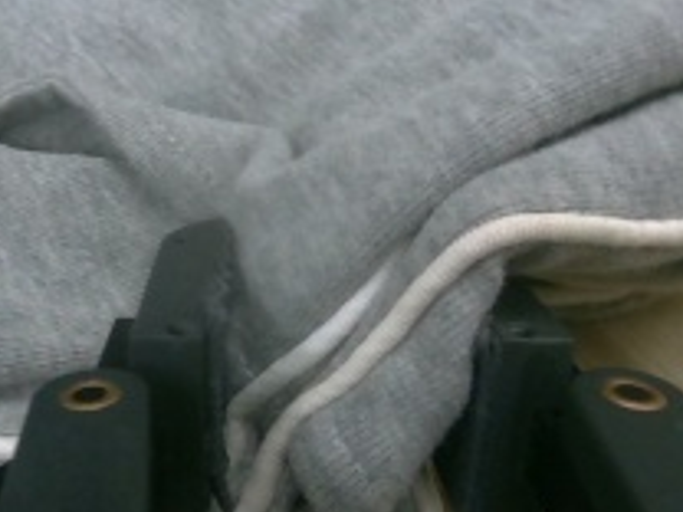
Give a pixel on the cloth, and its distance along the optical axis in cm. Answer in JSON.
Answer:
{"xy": [379, 34], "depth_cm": 10.2}

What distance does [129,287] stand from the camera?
0.105 metres

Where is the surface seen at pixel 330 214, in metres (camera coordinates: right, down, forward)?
(-0.002, -0.005, 0.086)

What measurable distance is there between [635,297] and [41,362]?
78 millimetres

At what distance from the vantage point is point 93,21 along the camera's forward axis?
135mm

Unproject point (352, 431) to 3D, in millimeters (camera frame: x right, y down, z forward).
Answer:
(1, 19, 79)

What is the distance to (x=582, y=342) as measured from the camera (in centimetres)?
9.7

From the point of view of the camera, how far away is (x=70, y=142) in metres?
0.126

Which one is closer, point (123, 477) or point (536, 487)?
point (123, 477)

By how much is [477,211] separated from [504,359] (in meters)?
0.016

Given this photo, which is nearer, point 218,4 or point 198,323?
point 198,323

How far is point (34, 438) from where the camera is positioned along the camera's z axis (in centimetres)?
5.9

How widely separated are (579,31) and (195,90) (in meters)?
0.062

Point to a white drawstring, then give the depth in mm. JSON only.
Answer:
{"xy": [609, 231], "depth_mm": 78}

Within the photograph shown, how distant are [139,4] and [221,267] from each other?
7.4 cm

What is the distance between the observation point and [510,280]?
0.085 metres

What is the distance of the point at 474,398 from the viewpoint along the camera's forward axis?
0.078 metres

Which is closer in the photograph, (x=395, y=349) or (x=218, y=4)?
(x=395, y=349)

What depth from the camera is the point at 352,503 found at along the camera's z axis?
7.8 centimetres
